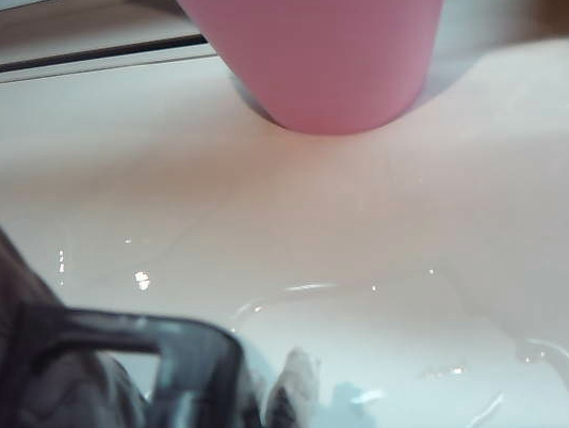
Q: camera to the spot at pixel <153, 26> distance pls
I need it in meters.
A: 0.383
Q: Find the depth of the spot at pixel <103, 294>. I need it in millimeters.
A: 205
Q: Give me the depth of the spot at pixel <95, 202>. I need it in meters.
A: 0.251
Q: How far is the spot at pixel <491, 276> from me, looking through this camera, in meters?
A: 0.152
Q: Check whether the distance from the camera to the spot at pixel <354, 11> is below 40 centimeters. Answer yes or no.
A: Yes.
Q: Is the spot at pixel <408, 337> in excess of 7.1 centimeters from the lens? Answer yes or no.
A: Yes.
